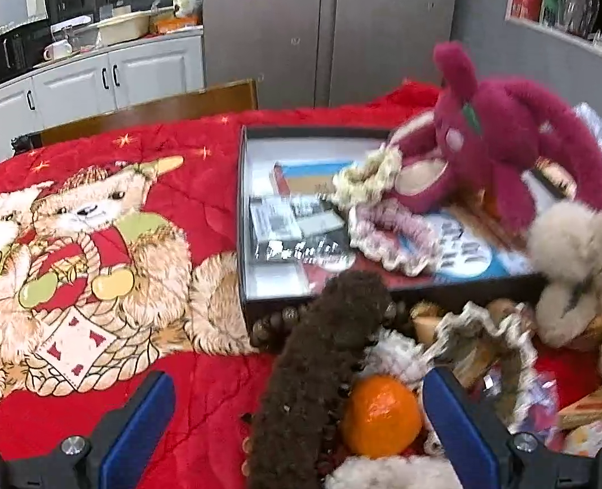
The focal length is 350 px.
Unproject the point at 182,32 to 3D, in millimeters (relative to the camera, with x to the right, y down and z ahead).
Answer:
(-520, -962, 1279)

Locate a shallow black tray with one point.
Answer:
(247,215)

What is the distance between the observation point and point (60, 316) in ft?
0.611

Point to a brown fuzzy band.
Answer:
(309, 395)

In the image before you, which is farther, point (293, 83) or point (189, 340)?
point (293, 83)

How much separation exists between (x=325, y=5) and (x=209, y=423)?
1.224m

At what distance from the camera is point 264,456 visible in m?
0.110

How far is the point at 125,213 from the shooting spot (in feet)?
0.894

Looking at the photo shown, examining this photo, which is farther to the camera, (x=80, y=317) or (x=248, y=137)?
(x=248, y=137)

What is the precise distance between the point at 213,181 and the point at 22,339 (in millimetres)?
214

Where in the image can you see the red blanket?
(27,407)

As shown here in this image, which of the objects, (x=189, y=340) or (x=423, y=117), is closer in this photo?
(x=189, y=340)

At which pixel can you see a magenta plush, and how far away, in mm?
(495, 147), 231 mm

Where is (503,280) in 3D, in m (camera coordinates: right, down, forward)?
(0.118, 0.019, 0.177)

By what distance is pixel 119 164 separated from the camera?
0.339m

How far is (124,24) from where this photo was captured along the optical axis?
123.5cm

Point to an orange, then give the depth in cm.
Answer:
(383,423), 12.6 cm

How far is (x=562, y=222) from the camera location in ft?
0.529

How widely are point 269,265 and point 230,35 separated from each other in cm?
107.9

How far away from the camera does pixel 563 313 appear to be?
163 mm

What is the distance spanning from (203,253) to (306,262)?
0.074 m

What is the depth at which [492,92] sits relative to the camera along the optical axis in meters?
0.223
